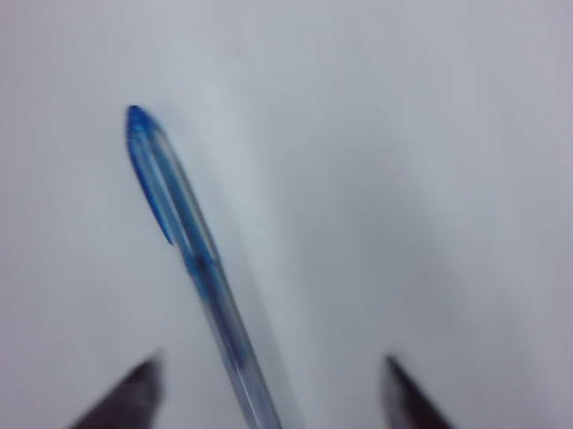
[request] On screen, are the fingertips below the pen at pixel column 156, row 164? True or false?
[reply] True.
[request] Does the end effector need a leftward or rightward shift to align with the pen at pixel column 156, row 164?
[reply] I'm going with left.
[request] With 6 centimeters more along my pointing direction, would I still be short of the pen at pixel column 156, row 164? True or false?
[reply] true
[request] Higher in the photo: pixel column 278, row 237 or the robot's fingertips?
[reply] Pixel column 278, row 237 is higher in the photo.
